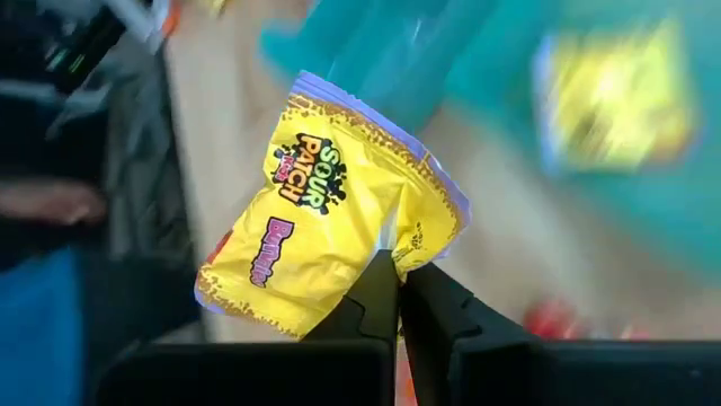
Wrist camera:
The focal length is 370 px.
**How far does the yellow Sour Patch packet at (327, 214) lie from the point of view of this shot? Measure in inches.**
Roughly 4 inches.

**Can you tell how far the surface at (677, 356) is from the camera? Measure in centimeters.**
3 centimeters from the camera.

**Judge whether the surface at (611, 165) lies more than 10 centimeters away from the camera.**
yep

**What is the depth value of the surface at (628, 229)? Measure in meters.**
Estimated at 0.21 meters.

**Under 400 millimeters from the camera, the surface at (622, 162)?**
yep

